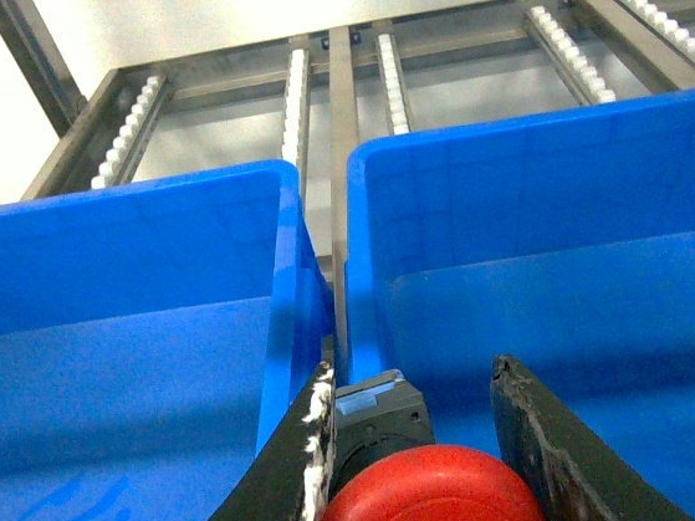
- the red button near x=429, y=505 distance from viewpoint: 0.07 meters.
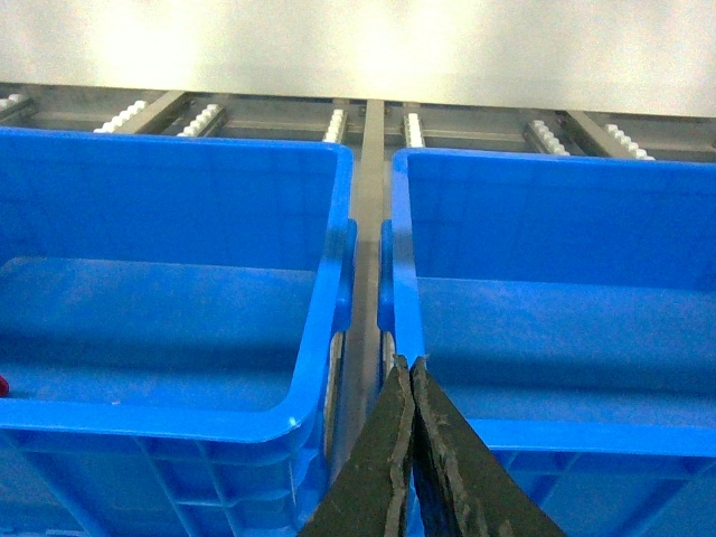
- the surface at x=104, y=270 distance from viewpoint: 0.51 meters.
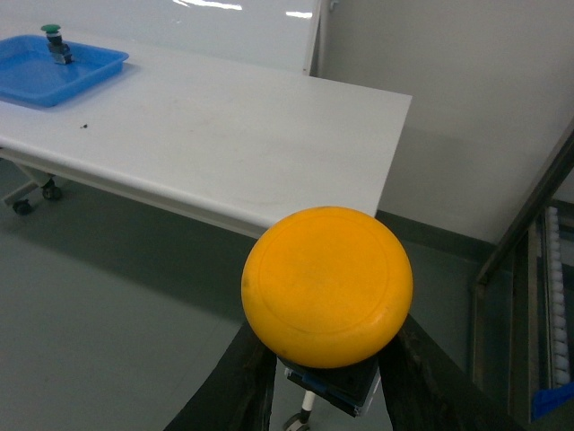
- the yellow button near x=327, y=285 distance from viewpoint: 0.07 meters.
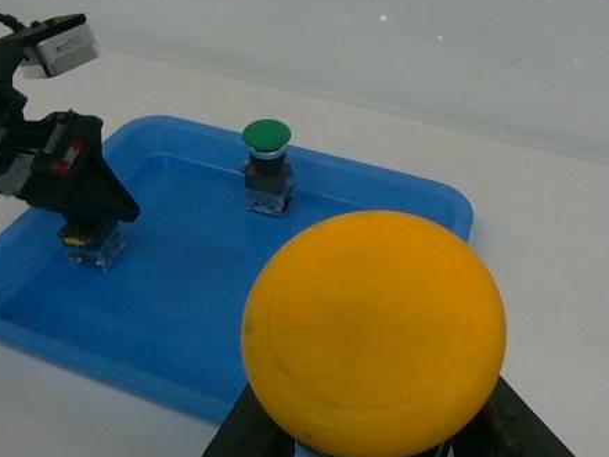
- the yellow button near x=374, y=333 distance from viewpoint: 0.07 meters.
